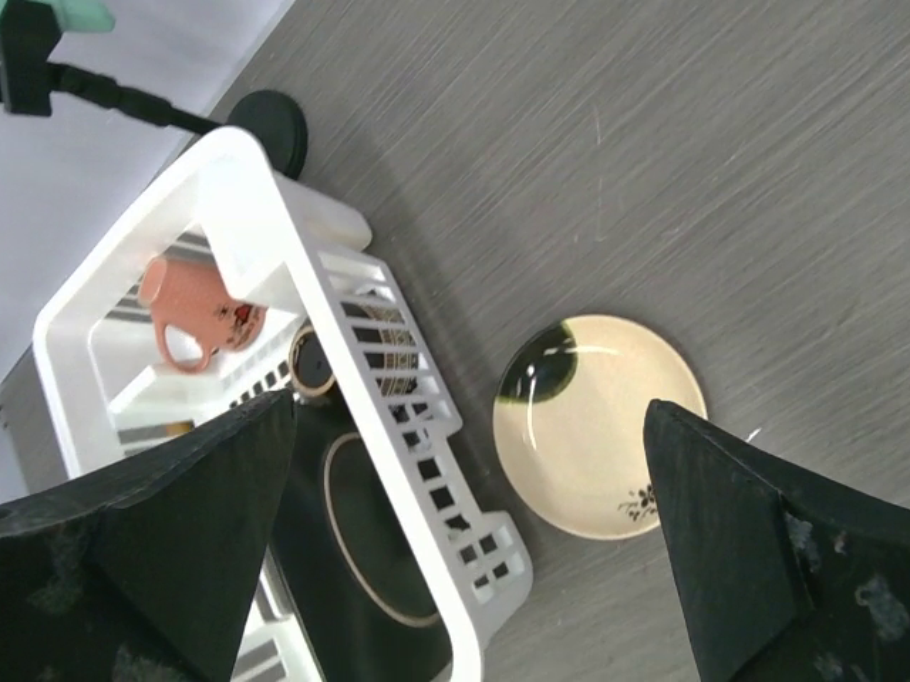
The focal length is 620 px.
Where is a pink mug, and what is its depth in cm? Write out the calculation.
Pixel: (182, 290)
Edge pixels: (144, 274), (234, 350)
Size in pixels = √((234 - 144)² + (350 - 274)²) = 118 px
Actual size ≈ 9.4 cm
Distance = focal length · actual size / size in pixels = 620 · 9.4 / 118 = 49.4 cm
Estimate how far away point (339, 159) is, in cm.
55.8
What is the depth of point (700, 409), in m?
0.39
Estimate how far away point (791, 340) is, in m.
0.38
